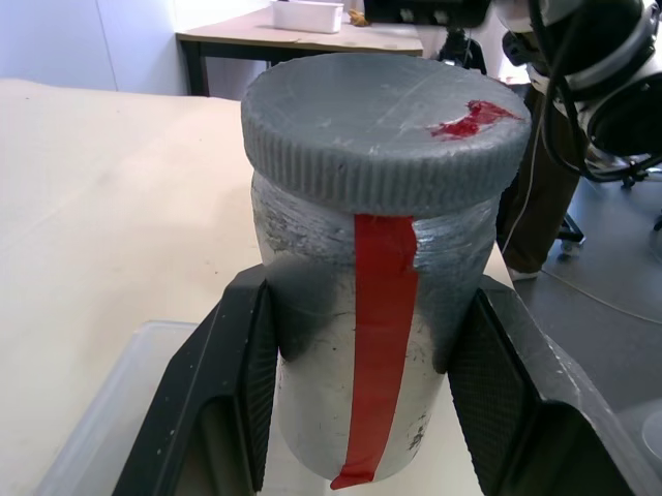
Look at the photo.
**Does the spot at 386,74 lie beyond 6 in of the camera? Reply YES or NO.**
NO

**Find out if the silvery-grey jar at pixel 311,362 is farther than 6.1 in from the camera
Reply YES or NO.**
NO

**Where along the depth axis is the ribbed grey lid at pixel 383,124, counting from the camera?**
2.4 in

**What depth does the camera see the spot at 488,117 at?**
2.5 in

